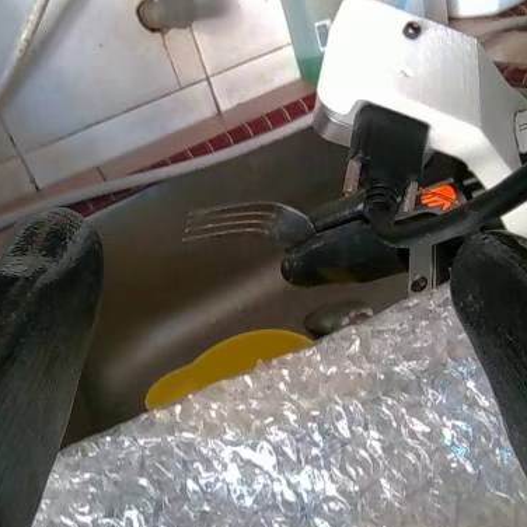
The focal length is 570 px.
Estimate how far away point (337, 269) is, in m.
0.219
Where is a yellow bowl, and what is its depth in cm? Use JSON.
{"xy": [236, 355], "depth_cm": 39.1}
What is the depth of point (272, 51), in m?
0.572
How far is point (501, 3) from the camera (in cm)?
56.6
